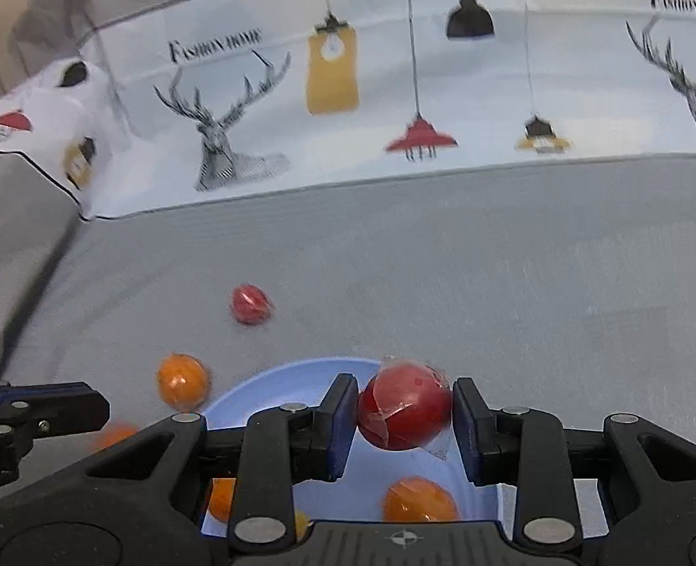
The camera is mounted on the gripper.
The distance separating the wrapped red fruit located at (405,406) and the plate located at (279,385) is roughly 19.8 cm.
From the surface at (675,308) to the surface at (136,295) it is 47.6 cm.
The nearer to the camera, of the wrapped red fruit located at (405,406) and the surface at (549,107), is the wrapped red fruit located at (405,406).
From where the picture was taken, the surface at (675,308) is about 31.1 cm away.
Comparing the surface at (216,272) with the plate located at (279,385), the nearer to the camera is the plate located at (279,385).
